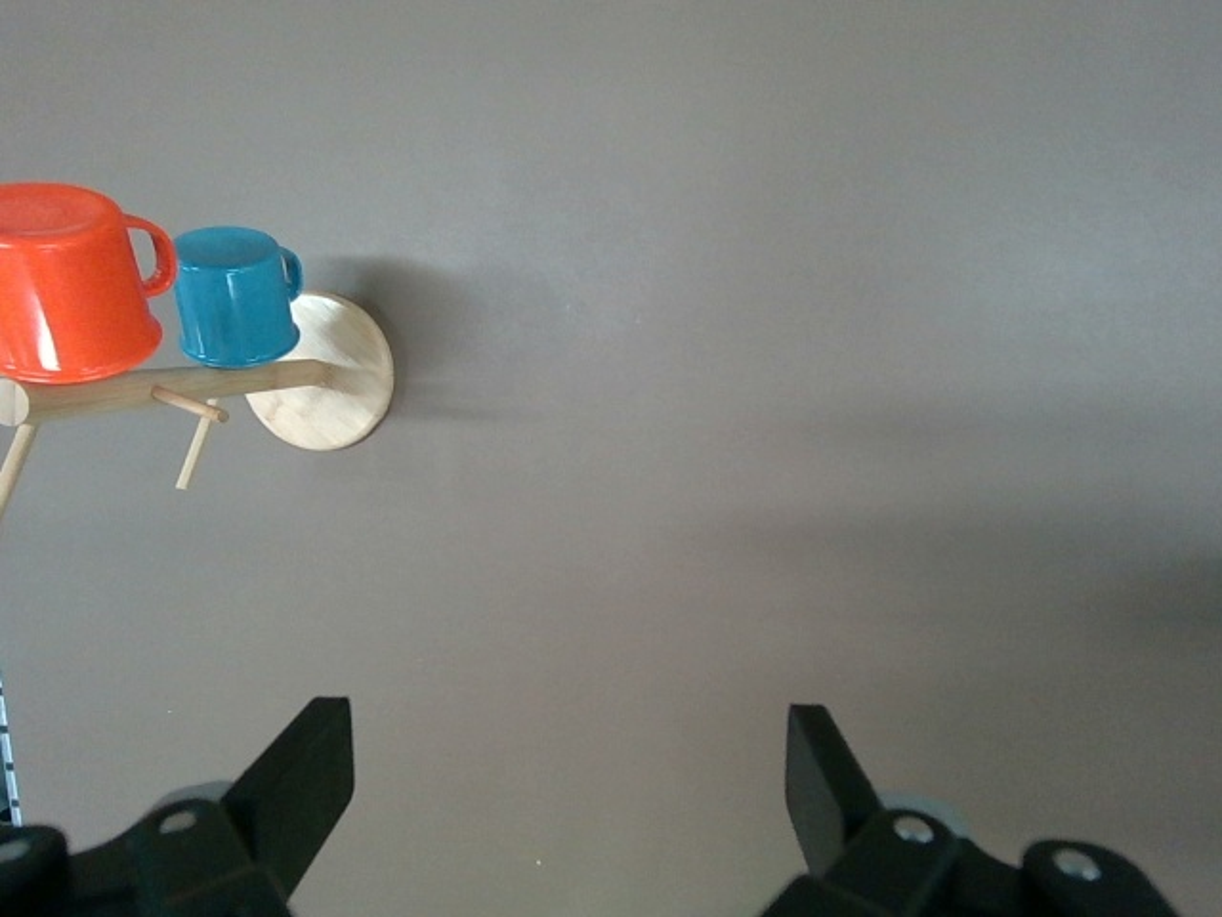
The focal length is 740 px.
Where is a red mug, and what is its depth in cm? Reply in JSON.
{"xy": [79, 323], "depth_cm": 32.9}
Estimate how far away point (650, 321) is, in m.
0.585
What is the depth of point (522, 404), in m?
0.607
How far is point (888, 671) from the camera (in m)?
0.615
